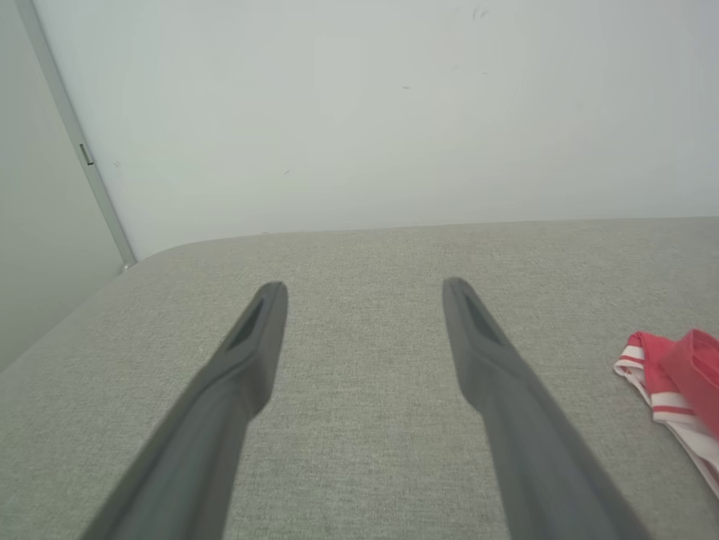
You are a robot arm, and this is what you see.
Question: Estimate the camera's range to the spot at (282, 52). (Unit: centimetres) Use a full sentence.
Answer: The spot at (282, 52) is at a depth of 59.2 centimeters.

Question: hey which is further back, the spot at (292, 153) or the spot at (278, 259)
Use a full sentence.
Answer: Depth comparison of the spot at (292, 153) and the spot at (278, 259): the farther is the spot at (292, 153).

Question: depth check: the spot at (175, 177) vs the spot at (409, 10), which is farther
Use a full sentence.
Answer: Between the spot at (175, 177) and the spot at (409, 10), the more distant from the lens is the spot at (175, 177).

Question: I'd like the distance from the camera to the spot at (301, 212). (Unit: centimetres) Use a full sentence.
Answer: From the lens, the spot at (301, 212) is about 72.5 centimeters away.

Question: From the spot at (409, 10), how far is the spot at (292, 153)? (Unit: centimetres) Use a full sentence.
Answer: distance from the spot at (409, 10) to the spot at (292, 153) is roughly 28.0 centimeters

